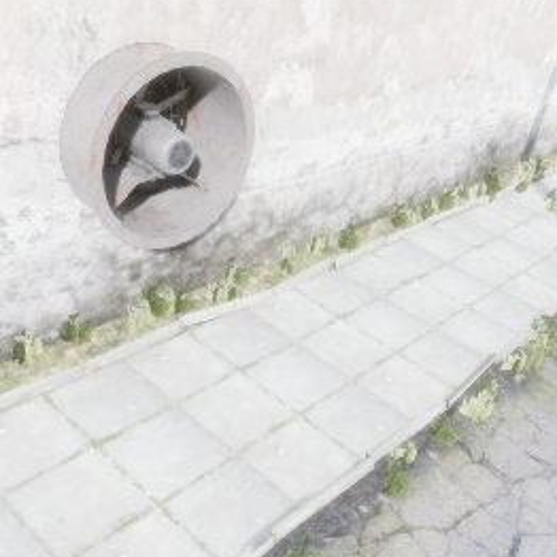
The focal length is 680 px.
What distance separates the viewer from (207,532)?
20.8 ft

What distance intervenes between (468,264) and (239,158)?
535 cm

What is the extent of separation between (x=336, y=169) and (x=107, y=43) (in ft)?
15.8

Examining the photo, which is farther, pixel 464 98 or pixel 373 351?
pixel 464 98

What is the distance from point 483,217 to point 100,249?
8406mm

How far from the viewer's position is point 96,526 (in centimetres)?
622

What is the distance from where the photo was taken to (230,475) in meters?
6.96

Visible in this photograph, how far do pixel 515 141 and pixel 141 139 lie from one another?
11198 mm

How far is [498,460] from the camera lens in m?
7.54

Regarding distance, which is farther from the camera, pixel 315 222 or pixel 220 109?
pixel 315 222

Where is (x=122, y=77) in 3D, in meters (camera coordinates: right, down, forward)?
(-1.49, -1.95, 6.86)

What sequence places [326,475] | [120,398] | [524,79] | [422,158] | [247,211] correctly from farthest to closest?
1. [524,79]
2. [422,158]
3. [247,211]
4. [120,398]
5. [326,475]

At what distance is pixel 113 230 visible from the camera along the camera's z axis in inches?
288

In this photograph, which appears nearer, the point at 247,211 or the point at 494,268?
the point at 247,211

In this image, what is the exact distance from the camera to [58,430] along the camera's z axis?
720 centimetres

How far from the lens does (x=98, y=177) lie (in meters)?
6.88

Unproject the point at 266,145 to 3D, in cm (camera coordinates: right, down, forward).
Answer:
(-12, -183, 954)

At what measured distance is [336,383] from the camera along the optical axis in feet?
27.7

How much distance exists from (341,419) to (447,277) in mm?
4340

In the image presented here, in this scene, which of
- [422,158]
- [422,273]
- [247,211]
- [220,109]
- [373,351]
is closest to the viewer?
[220,109]

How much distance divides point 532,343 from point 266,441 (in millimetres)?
4078

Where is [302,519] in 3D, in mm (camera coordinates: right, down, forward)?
(261, 2339, 6522)

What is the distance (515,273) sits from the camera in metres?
11.8
